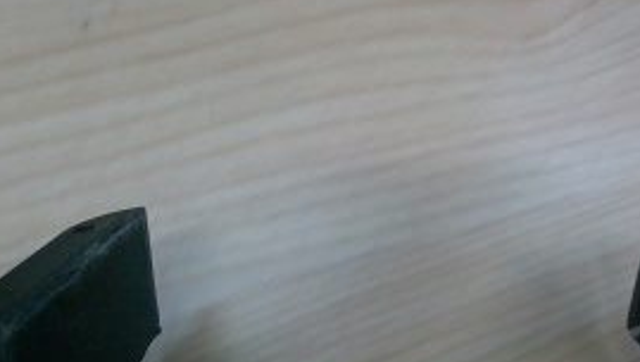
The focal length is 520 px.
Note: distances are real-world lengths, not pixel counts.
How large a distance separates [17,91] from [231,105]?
0.059m

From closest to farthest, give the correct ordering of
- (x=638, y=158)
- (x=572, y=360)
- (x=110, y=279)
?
(x=110, y=279) < (x=572, y=360) < (x=638, y=158)

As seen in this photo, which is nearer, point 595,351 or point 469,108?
point 595,351

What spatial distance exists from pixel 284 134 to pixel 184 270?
1.63 inches

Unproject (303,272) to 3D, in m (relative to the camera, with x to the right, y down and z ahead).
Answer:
(-0.004, 0.020, 0.112)

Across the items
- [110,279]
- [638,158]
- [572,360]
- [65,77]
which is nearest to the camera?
[110,279]

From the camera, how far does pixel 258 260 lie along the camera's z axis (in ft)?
0.375

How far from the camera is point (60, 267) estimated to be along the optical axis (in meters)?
0.069

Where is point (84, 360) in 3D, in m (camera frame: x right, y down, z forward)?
(-0.032, 0.025, 0.070)

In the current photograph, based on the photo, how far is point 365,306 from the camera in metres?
0.107

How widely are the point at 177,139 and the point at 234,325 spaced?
5.1cm

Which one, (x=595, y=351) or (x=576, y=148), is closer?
(x=595, y=351)

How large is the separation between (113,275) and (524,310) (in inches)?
3.13

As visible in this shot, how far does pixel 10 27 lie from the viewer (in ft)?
0.517

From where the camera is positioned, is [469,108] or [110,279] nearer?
[110,279]

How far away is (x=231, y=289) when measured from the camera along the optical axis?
0.365 feet

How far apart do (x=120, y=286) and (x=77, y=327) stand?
11mm

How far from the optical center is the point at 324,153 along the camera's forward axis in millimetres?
128

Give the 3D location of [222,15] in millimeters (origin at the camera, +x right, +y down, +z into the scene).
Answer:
(-28, -48, 155)

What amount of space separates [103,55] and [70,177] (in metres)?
0.040

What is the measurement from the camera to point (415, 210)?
4.65 inches

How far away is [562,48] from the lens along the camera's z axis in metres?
0.141

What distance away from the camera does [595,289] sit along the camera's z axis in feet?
0.347
